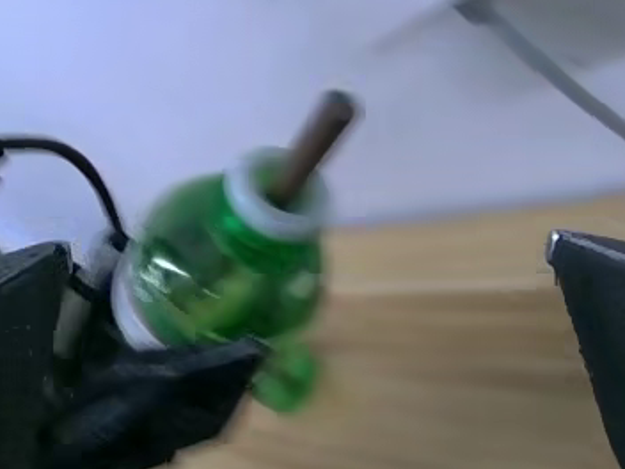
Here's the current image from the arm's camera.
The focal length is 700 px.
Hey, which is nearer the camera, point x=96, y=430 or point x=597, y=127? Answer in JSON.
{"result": "point x=96, y=430"}
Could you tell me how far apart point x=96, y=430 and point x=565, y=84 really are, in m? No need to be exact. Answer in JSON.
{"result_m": 0.25}
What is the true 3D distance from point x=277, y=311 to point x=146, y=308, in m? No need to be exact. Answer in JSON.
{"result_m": 0.04}
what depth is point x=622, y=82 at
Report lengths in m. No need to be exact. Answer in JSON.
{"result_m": 0.30}
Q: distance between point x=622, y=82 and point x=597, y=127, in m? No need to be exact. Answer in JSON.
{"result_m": 0.04}
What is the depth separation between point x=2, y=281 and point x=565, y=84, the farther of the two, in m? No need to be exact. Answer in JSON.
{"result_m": 0.23}
